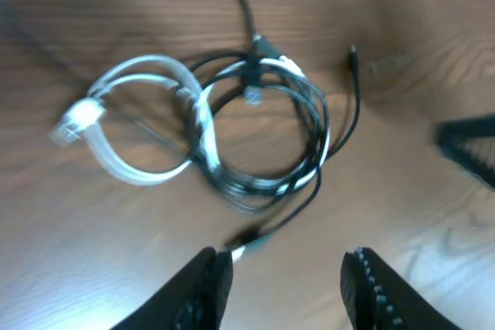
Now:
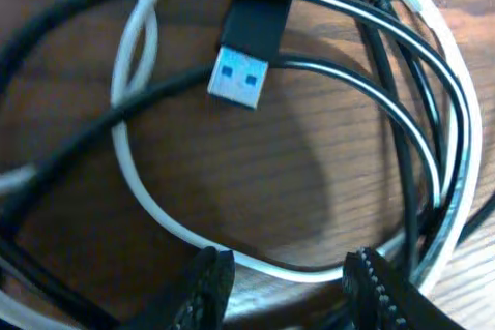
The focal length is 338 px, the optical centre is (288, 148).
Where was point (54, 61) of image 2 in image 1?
[175, 139]
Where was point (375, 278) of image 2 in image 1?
on the gripper
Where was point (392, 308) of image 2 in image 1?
on the gripper
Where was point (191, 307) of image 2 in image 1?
on the gripper
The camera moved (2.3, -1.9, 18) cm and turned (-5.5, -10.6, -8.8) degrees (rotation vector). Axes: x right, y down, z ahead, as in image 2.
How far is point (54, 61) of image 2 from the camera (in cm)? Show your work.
Match in image 1: (175, 139)
Lens distortion: small
With the camera's turn undone = (175, 139) rotated by (5.5, 10.6, 8.8) degrees = (245, 95)
Parallax in x = 245 - 54 = 191 px
Pixels from centre = 245 - 288 = -43 px
Depth = (focal length * move right - pixels from centre * move ahead) / parallax = (338 * 2.3 - (-43) * 18) / 191 = (777.4 - (-774)) / 191 = 1551.4 / 191 = 8.1 cm
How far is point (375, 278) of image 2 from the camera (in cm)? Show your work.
Match in image 1: it moves with the camera, so can't triangulate
Depth: about 7.3 cm
